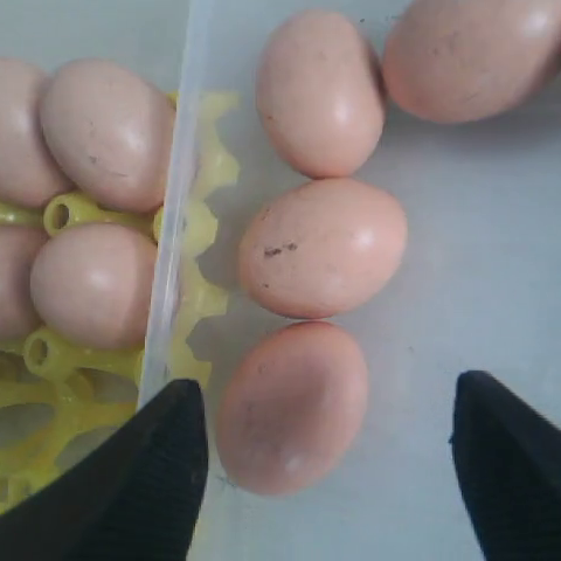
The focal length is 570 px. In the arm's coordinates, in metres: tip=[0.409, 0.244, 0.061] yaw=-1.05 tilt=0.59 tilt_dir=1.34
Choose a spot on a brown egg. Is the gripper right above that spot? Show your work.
Brown egg: at (108, 122)
Going straight down, the gripper lands at: (423, 367)
Error right in the image ≈ -0.086 m
Error up in the image ≈ 0.076 m
Image right, in the arm's axes = (cos(yaw), sin(yaw)) = (cos(-1.05), sin(-1.05)) = (0.498, -0.867)
Image up, in the arm's axes = (-sin(yaw), cos(yaw)) = (0.867, 0.498)
Move = error right × image right + error up × image up = -0.086 × (0.498, -0.867) + 0.076 × (0.867, 0.498) = (0.023, 0.112) m
Goal = tip + move = (0.409, 0.244) + (0.023, 0.112) = (0.432, 0.356) m
Distance to move = √(0.023² + 0.112²) = 0.114 m
Lined up (within 0.02 m)? 0.114 ≥ 0.02, so no
